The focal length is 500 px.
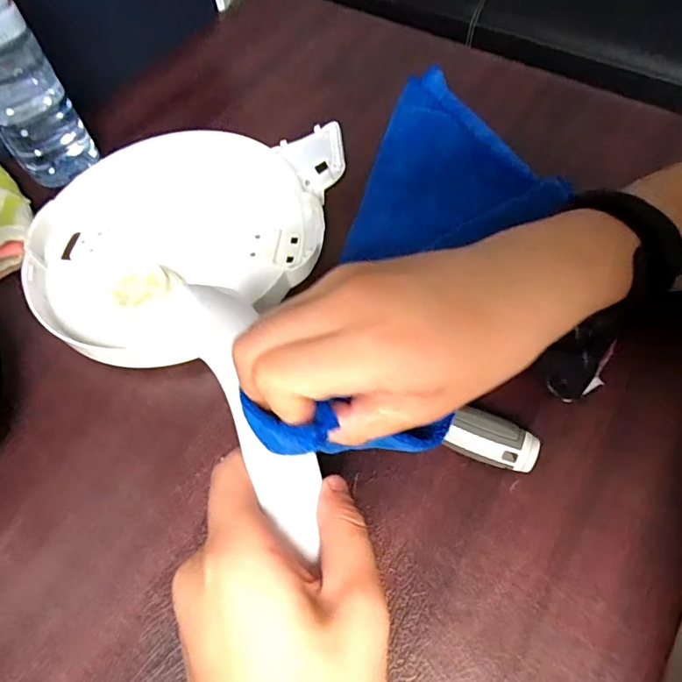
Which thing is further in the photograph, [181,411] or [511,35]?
[511,35]

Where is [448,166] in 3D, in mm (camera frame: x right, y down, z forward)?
(84, -136, 394)

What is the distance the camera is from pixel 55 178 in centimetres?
44.7

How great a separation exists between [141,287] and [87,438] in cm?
10.4

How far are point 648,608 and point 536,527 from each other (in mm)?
64

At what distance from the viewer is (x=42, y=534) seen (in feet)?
0.97

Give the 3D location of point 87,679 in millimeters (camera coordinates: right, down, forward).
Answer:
(-130, 173, 258)

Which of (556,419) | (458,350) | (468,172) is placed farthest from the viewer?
(468,172)

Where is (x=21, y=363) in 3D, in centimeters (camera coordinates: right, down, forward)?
(-22.3, 1.6, 35.3)

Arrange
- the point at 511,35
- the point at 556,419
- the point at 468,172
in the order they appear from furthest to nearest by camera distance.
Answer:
the point at 511,35 → the point at 468,172 → the point at 556,419

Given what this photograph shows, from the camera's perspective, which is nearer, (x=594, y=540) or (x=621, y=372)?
(x=594, y=540)

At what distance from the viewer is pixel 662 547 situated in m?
0.28

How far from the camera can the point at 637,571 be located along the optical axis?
0.27 m

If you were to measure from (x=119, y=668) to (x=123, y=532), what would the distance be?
2.65 inches

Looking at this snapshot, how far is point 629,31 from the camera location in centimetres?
126.0

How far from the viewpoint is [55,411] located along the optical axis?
33.4 cm

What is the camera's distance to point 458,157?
15.62 inches

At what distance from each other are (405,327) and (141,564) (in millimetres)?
218

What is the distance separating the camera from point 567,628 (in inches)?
10.16

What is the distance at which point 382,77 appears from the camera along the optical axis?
1.590 feet

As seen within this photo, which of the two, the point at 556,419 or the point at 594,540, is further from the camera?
the point at 556,419

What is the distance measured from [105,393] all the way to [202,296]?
143mm

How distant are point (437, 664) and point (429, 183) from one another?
315mm
